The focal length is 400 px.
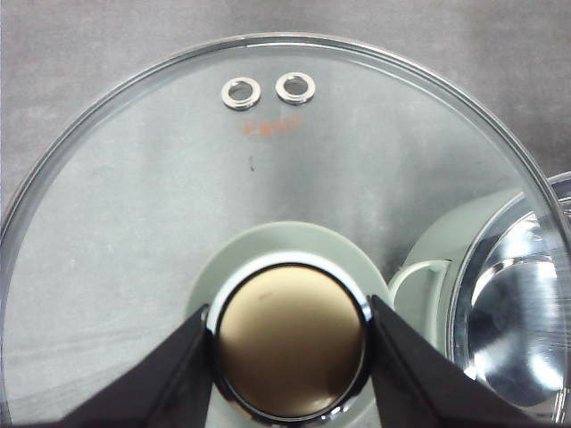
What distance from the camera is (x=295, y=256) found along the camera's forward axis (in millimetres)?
112

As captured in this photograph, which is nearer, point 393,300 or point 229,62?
point 229,62

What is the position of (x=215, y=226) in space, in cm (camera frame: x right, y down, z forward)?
(-8.3, 1.3, 41.2)

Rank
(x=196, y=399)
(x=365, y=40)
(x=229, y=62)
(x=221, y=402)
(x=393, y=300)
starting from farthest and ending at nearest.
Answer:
(x=365, y=40)
(x=393, y=300)
(x=229, y=62)
(x=221, y=402)
(x=196, y=399)

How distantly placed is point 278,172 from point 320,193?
0.049 m

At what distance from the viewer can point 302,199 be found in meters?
0.421

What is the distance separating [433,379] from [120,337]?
0.374 m

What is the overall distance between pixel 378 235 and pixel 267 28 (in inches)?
10.01

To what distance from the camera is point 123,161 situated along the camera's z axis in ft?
1.340

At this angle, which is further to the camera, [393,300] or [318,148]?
[318,148]

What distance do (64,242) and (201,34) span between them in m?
0.255

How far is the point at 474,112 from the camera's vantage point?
17.6cm

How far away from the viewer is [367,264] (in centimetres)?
14.1

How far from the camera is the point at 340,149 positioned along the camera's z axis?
0.419 m

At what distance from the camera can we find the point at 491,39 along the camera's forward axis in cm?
44.6

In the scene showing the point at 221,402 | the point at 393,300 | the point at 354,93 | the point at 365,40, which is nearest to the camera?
the point at 221,402

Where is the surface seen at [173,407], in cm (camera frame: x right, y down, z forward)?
(-2.6, 4.0, 8.5)

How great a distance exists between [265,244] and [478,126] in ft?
0.369

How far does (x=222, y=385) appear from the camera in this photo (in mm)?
104

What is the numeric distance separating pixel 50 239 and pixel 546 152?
0.502 meters

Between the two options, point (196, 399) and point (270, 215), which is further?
point (270, 215)

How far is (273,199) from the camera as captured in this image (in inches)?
16.49

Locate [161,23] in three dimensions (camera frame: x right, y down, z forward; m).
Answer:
(-0.144, -0.203, 0.435)
